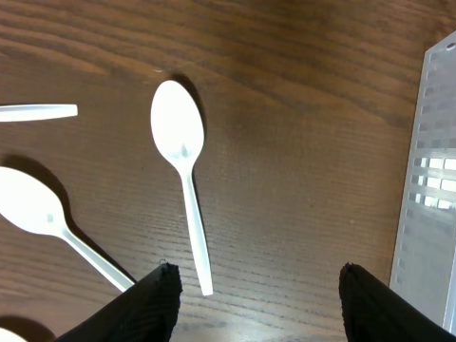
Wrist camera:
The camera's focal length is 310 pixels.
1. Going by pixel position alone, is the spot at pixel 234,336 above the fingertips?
No.
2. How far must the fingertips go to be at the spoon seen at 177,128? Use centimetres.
The gap between the jaw tips and the spoon seen at 177,128 is about 16.3 cm.
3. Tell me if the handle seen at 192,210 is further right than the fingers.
no
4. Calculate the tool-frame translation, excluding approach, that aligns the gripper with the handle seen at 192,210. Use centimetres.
To center the handle seen at 192,210 on the tool axis, the gripper moves 5.1 cm left and 6.3 cm down.
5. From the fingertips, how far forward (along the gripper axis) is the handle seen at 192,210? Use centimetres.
For the fingertips to be even with the handle seen at 192,210, the arm must advance 13.5 cm.
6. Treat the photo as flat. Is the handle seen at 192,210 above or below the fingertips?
In the photo, the handle seen at 192,210 is above the fingertips.
